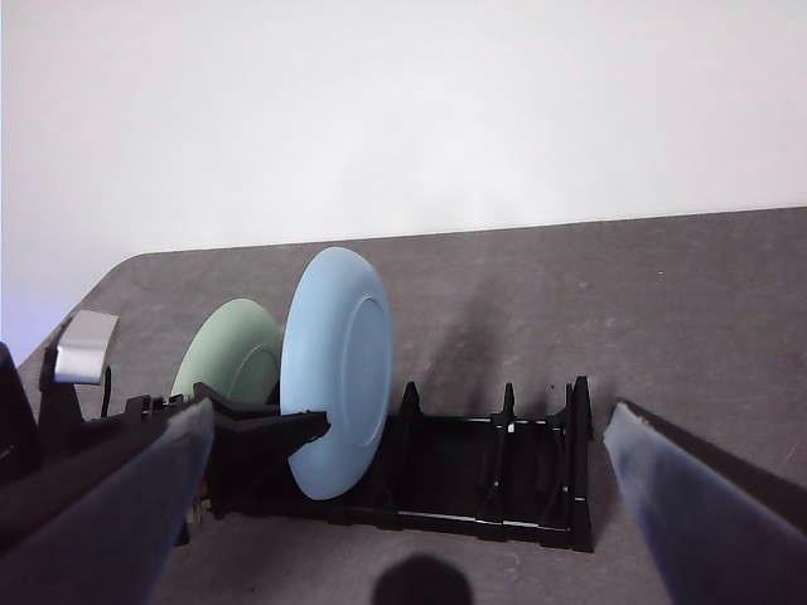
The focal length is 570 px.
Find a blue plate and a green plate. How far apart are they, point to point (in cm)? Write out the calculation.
Blue plate: pixel (337, 343), depth ≈ 41.9 cm
Green plate: pixel (233, 352), depth ≈ 48.5 cm
Gap across the image ≈ 9.8 cm
Depth gap = 48.5 − 41.9 = 6.6 cm
Straight-line distance = √(gap across the image² + depth gap²) = √(9.8² + 6.6²) = 11.8 cm
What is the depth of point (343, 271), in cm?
44.3
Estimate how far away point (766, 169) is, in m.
0.696
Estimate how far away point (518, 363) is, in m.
0.631
